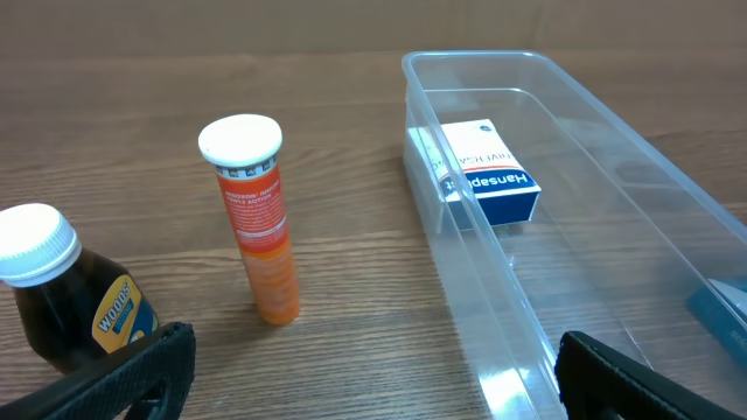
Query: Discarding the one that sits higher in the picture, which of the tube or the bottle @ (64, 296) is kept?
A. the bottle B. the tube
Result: A. the bottle
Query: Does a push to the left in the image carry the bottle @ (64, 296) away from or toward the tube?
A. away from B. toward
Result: A. away from
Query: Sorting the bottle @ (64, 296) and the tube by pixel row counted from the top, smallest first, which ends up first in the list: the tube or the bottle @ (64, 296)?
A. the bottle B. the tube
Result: B. the tube
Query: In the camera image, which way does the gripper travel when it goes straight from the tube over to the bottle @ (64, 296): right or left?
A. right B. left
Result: B. left
